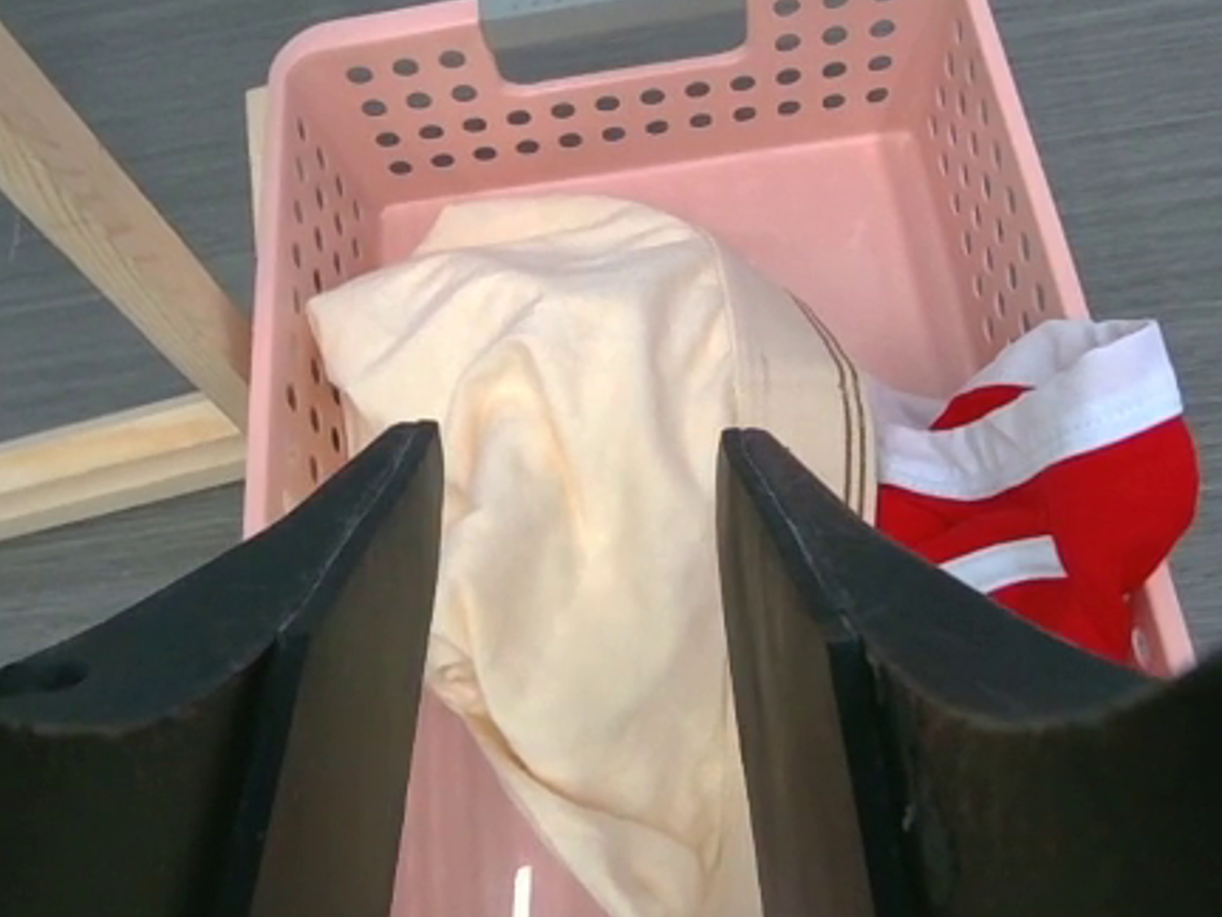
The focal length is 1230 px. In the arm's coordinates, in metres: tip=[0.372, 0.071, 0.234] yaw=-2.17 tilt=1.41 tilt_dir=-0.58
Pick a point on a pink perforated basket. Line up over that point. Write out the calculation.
Pink perforated basket: at (833, 142)
Spot straight below the gripper: (682, 726)
Offset right in the picture ≈ 0.056 m
Offset up in the picture ≈ 0.204 m
Picture right, in the arm's axes = (cos(yaw), sin(yaw)) = (cos(-2.17), sin(-2.17)) = (-0.564, -0.826)
Picture up, in the arm's axes = (-sin(yaw), cos(yaw)) = (0.826, -0.564)
Move = offset right × picture right + offset up × picture up = 0.056 × (-0.564, -0.826) + 0.204 × (0.826, -0.564) = (0.137, -0.161) m
Goal = tip + move = (0.372, 0.071) + (0.137, -0.161) = (0.509, -0.090) m
Length of the move = √(0.137² + (-0.161)²) = 0.211 m
Lined up before moving (within 0.02 m)? 0.211 ≥ 0.02, so no
